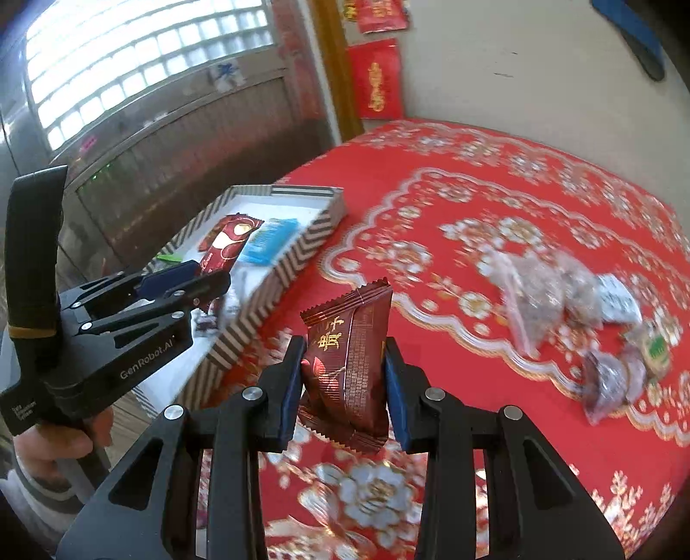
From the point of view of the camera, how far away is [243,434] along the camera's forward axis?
5.9 centimetres

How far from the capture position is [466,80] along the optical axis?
0.465 m

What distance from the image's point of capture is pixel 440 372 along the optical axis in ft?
0.606

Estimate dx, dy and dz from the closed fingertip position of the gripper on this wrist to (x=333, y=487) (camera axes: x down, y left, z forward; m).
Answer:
(0.104, 0.007, 0.012)

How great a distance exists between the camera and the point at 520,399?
0.499ft

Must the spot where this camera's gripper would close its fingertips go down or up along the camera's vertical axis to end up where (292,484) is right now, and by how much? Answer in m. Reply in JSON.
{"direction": "down", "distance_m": 0.107}

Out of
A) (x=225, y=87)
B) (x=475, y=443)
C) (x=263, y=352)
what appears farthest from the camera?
(x=225, y=87)

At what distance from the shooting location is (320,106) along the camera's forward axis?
69.4 cm

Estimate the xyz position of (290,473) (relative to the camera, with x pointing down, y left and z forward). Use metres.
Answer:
(0.138, 0.036, 0.152)

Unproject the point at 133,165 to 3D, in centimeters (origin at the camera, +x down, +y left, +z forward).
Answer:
(-25.1, 44.7, 39.9)

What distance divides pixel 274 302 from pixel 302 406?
0.160 metres

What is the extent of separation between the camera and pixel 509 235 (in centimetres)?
26.3

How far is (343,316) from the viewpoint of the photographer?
0.378 ft

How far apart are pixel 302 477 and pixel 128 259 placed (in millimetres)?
594

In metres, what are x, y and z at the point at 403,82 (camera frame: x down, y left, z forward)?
(-0.560, -0.172, 0.579)

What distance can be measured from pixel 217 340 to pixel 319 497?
146 millimetres

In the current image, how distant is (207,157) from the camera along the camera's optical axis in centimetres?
53.0

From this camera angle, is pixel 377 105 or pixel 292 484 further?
pixel 377 105

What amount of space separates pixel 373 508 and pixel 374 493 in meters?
0.012

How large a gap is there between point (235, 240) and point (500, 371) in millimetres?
229

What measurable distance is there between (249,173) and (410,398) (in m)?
0.703

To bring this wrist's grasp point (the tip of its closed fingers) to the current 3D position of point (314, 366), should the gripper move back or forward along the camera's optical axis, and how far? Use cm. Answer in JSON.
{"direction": "back", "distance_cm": 2.9}

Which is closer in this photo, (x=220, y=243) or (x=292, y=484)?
(x=292, y=484)

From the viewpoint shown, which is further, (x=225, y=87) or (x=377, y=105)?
(x=377, y=105)

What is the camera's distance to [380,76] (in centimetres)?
59.2

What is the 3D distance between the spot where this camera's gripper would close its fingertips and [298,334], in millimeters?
113

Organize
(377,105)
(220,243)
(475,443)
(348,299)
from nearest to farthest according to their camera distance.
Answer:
(475,443) < (348,299) < (220,243) < (377,105)
